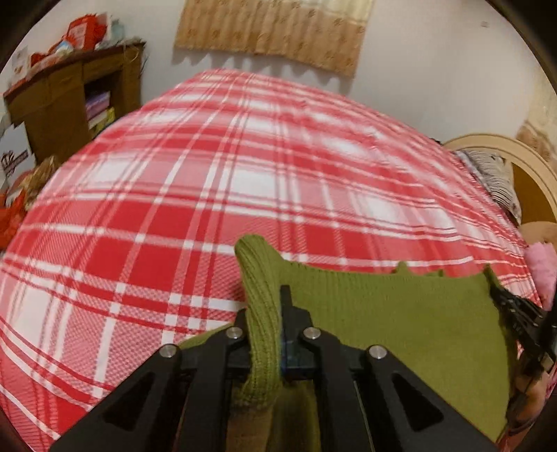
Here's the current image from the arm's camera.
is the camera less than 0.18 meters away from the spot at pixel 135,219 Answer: yes
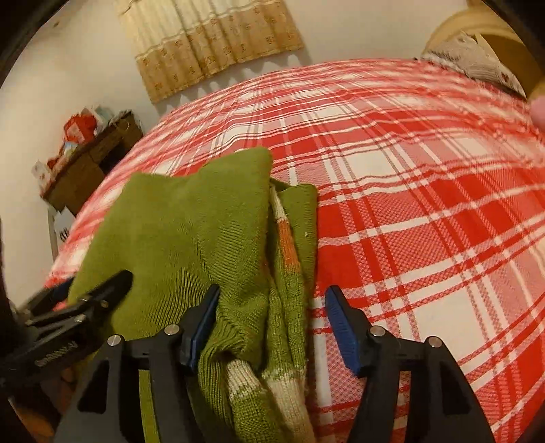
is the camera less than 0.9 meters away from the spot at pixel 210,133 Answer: yes
